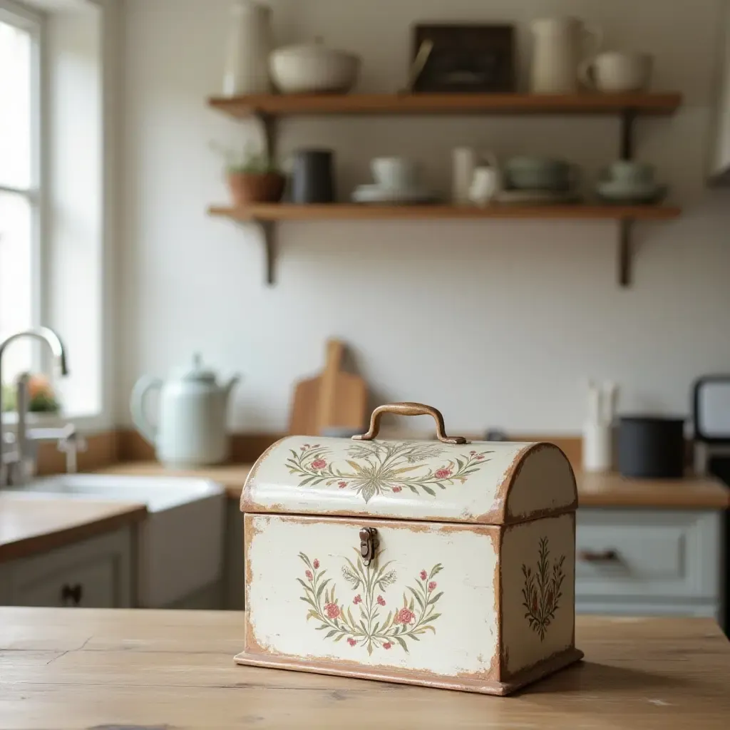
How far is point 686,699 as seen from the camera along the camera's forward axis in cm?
95

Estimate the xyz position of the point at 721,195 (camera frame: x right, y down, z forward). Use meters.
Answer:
(1.09, -0.52, 3.30)

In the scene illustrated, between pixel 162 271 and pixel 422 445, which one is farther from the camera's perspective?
pixel 162 271

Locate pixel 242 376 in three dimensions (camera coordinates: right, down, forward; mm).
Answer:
(-391, 35, 3455)

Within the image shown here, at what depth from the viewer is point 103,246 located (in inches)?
134

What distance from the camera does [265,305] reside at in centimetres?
344

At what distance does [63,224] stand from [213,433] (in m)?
0.82

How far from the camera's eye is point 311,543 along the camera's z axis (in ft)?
3.45

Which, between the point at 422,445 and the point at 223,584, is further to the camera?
the point at 223,584

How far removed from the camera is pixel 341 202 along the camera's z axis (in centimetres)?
340

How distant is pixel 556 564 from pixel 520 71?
253 centimetres

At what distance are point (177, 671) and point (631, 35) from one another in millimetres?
2802

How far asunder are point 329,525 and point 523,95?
228 cm

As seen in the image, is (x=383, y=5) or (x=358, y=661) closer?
(x=358, y=661)

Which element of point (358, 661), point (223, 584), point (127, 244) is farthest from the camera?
point (127, 244)

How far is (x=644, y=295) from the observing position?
3328 millimetres

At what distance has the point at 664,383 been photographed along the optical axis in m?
3.32

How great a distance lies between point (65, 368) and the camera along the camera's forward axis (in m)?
2.49

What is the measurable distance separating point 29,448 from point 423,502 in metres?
2.01

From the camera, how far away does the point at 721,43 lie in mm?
3256

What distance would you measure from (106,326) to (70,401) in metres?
0.26

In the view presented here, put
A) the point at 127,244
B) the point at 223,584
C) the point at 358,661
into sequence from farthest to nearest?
the point at 127,244, the point at 223,584, the point at 358,661

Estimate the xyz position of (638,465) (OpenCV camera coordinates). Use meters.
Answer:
(0.76, 0.28, 3.00)
